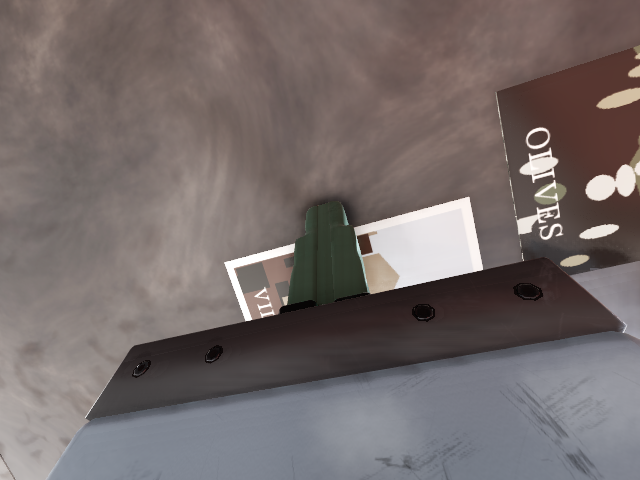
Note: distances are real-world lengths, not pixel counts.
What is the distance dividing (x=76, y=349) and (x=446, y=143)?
28.4 centimetres

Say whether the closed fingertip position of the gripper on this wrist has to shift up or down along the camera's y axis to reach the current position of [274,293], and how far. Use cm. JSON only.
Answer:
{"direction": "down", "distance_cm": 4.6}

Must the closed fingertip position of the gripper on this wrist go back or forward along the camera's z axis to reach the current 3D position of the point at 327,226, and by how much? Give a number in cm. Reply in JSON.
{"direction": "back", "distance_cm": 2.7}

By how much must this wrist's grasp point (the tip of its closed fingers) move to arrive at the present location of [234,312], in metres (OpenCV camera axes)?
(-0.061, 0.060, 0.023)

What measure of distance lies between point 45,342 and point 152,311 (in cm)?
9.5

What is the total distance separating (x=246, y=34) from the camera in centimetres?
14.1

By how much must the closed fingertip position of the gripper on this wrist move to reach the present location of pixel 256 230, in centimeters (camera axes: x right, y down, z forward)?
(-4.3, 0.6, 1.0)

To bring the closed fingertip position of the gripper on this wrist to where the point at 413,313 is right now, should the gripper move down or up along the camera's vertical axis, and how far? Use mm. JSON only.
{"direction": "down", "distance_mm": 28}

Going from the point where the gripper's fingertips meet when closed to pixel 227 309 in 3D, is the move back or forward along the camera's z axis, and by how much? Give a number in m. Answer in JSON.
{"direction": "forward", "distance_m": 0.023}

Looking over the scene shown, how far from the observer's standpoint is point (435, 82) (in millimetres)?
136

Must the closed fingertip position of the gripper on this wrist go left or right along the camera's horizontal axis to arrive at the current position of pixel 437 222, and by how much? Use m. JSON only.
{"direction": "right", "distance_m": 0.061}

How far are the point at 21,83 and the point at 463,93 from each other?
0.253 meters

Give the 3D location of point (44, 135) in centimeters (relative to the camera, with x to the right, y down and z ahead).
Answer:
(-17.0, -6.5, 16.4)

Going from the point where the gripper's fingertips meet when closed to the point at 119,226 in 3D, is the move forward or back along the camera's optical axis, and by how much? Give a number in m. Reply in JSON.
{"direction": "forward", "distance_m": 0.019}

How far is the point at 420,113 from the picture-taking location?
13.9cm

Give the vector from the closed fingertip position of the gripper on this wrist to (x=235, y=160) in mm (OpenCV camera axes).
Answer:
(-54, -34, 3)

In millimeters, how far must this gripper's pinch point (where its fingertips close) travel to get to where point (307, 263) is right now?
53

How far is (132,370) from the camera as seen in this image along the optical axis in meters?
0.069

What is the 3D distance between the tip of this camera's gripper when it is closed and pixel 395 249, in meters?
0.043

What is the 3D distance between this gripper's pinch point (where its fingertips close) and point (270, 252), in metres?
0.042
